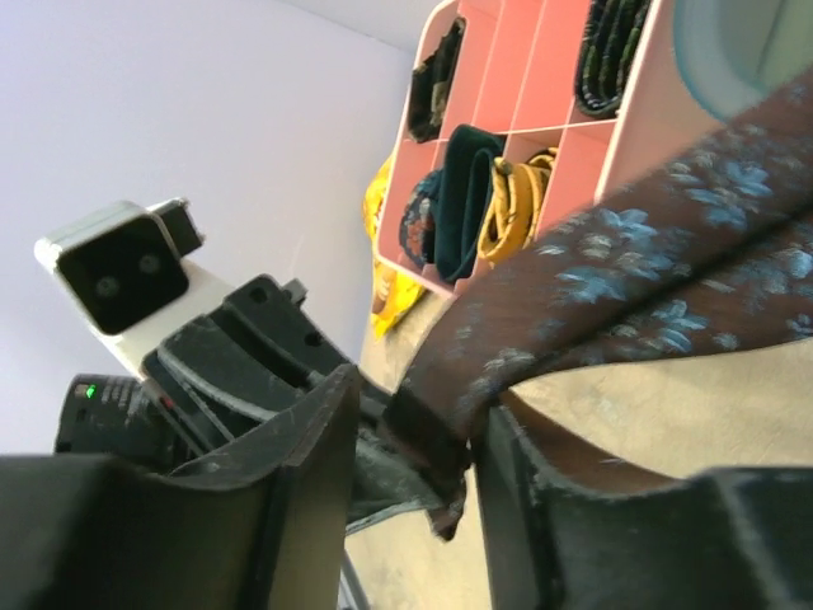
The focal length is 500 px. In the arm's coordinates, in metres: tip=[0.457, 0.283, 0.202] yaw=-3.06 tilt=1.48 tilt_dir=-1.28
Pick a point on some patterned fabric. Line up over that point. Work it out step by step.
Patterned fabric: pixel (690, 263)
Where the gripper would land: (785, 432)
Error right in the picture: about 0.069 m, after correcting for the viewing angle (in raw pixels, the point is left of the landing spot)
Error up in the picture: about 0.009 m
Picture right, in the arm's axes = (cos(yaw), sin(yaw)) = (cos(-3.06), sin(-3.06)) = (-0.997, -0.082)
Picture up, in the arm's axes = (-sin(yaw), cos(yaw)) = (0.082, -0.997)
Move = error right * picture right + error up * picture up = 0.069 * (-0.997, -0.082) + 0.009 * (0.082, -0.997) = (-0.068, -0.015) m
Goal = tip + move = (0.457, 0.283) + (-0.068, -0.015) = (0.389, 0.268) m
Distance to move = sqrt((-0.068)^2 + (-0.015)^2) = 0.070 m
Lined up already (within 0.02 m)? 0.070 >= 0.02, so no
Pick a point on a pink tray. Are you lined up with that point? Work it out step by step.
Pink tray: pixel (512, 88)
Where the gripper would land: (785, 432)
Error right in the picture: about -0.064 m
Error up in the picture: about 0.250 m
Picture right, in the arm's axes = (cos(yaw), sin(yaw)) = (cos(-3.06), sin(-3.06)) = (-0.997, -0.082)
Picture up, in the arm's axes = (-sin(yaw), cos(yaw)) = (0.082, -0.997)
Move = error right * picture right + error up * picture up = -0.064 * (-0.997, -0.082) + 0.250 * (0.082, -0.997) = (0.084, -0.244) m
Goal = tip + move = (0.457, 0.283) + (0.084, -0.244) = (0.541, 0.039) m
Distance to move = sqrt(0.084^2 + (-0.244)^2) = 0.258 m
Lined up (within 0.02 m)? 0.258 >= 0.02, so no
